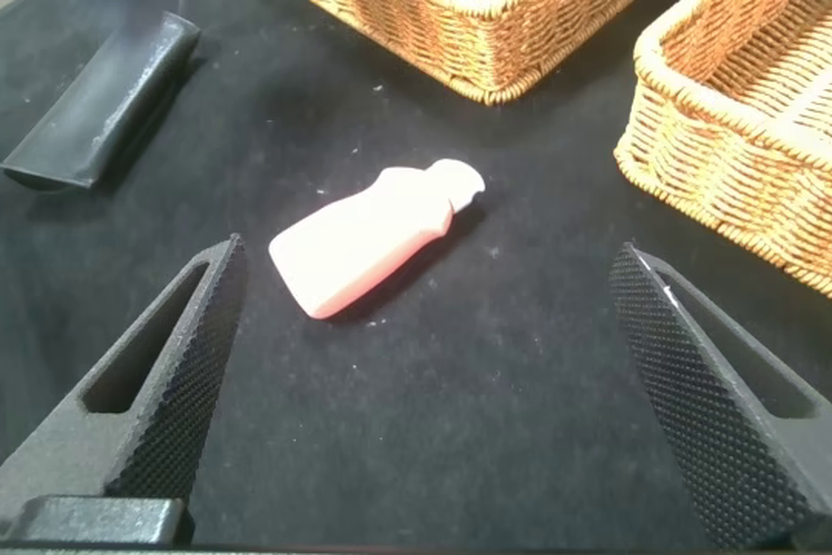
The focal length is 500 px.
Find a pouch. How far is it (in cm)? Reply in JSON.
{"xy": [102, 100], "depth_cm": 36.4}
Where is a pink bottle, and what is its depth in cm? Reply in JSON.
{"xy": [364, 239], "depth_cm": 25.6}
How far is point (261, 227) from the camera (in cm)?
30.9
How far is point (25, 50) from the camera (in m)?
0.50
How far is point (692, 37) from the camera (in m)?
0.24
